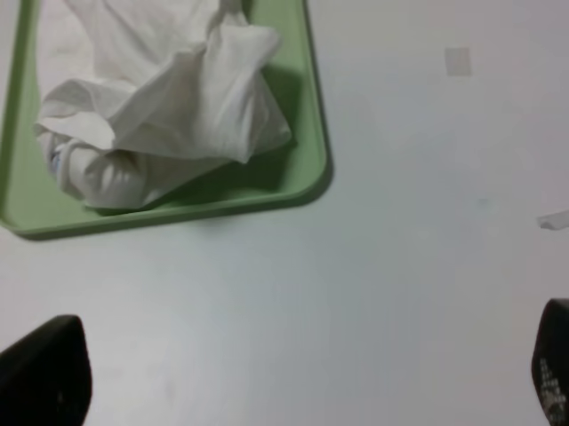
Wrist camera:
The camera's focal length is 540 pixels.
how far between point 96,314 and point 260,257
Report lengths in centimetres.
I'd say 12.4 centimetres.
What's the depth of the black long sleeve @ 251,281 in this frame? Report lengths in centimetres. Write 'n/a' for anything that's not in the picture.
n/a
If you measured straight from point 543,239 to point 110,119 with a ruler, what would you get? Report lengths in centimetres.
Looks like 28.9 centimetres.
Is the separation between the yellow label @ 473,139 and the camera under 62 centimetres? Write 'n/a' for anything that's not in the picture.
n/a
